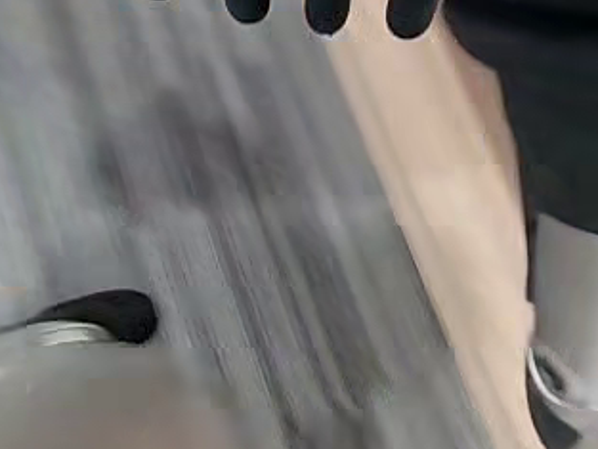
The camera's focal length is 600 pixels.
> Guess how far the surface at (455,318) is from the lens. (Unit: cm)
62.3
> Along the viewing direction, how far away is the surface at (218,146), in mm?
646
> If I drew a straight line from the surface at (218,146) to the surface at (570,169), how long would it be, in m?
0.601
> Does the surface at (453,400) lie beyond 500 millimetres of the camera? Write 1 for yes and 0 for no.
1
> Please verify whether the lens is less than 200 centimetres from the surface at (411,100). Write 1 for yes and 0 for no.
1
